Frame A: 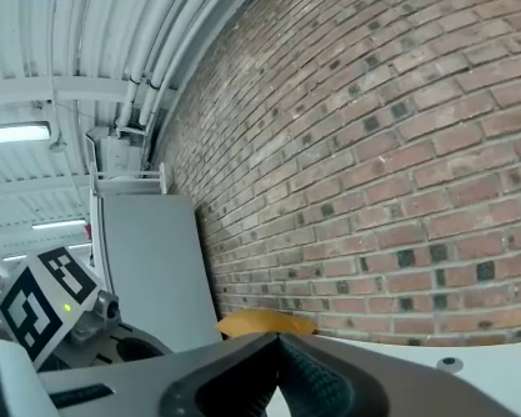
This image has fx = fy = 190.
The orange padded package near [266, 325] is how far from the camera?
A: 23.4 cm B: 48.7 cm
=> B
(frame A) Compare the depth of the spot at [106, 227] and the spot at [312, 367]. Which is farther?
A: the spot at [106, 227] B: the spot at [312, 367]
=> A
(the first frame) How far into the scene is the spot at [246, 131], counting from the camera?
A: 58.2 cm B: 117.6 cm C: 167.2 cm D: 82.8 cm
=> D
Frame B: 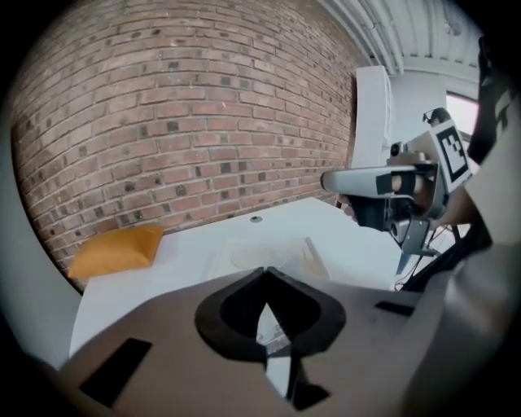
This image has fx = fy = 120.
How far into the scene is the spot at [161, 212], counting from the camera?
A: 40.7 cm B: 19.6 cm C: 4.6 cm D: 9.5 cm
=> A
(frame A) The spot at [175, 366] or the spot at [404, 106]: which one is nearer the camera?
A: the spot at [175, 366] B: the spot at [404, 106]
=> A
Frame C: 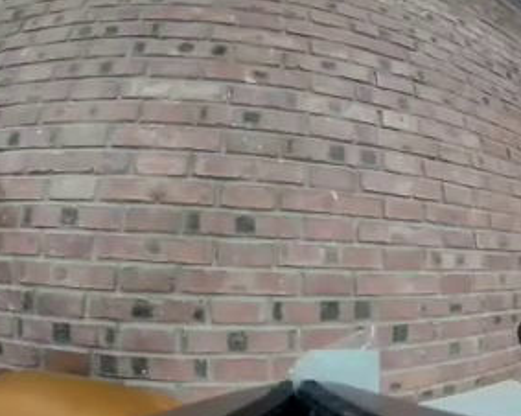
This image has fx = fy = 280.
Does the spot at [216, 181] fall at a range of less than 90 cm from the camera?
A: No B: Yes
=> B
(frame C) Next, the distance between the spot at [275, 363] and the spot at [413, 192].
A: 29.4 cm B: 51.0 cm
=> B
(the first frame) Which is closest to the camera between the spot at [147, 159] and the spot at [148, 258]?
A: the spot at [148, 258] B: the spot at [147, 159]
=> A
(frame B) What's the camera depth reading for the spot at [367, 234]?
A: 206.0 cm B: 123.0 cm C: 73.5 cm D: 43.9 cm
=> D
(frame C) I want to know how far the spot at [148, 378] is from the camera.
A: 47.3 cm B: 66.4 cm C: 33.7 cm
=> A
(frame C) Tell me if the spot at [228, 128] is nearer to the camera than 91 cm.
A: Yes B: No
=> A
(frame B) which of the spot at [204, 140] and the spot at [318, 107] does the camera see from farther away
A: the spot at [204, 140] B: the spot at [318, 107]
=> B
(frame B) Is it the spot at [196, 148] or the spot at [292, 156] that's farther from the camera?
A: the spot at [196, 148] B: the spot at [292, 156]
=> B
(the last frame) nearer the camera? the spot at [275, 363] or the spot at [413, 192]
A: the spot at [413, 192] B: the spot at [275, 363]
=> B
